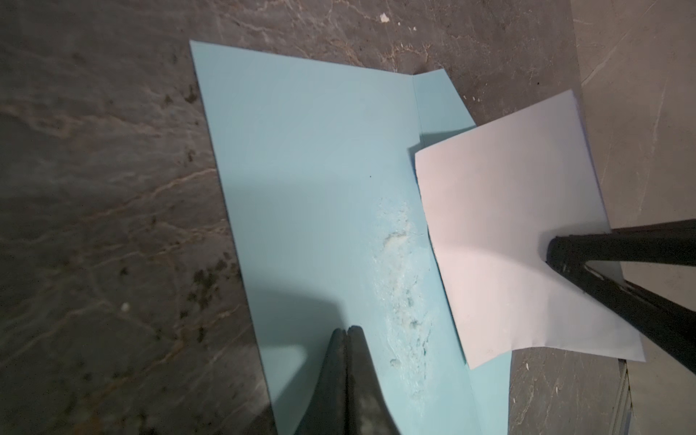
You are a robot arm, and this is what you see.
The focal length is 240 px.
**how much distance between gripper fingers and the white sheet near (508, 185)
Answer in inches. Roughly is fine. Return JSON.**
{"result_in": 4}

